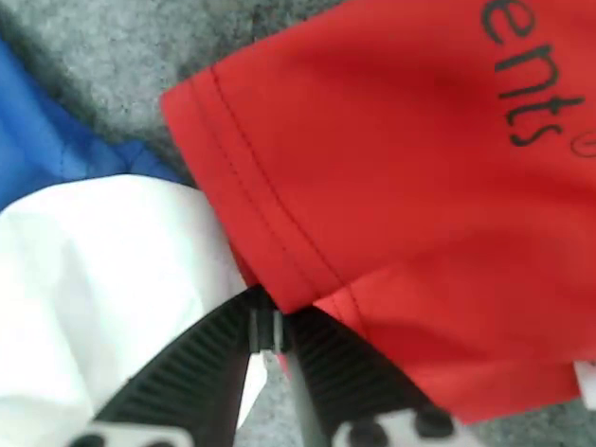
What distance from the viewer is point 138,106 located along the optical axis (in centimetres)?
12.8

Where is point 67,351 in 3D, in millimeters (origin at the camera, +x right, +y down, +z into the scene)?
(-64, 35, 118)

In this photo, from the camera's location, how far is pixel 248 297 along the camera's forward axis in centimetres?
12.3

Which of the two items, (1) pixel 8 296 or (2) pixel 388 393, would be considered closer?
(2) pixel 388 393

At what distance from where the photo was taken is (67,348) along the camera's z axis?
0.388 feet

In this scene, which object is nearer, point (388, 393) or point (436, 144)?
point (388, 393)

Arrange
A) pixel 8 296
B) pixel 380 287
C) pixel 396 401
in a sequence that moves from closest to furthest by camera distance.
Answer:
1. pixel 396 401
2. pixel 8 296
3. pixel 380 287

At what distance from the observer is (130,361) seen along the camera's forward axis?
0.130m

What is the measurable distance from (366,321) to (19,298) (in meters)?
0.097

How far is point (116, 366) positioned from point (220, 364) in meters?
0.049

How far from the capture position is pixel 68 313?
119 millimetres

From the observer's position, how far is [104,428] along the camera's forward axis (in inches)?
2.96

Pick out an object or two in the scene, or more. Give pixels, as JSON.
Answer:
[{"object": "red shirt", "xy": [420, 185]}]

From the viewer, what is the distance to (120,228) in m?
0.117

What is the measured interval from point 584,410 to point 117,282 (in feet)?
0.581

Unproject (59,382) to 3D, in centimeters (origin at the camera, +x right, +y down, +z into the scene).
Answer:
(-6.5, 4.3, 11.7)

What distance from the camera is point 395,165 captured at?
11.5 centimetres

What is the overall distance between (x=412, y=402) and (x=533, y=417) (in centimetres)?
11.6
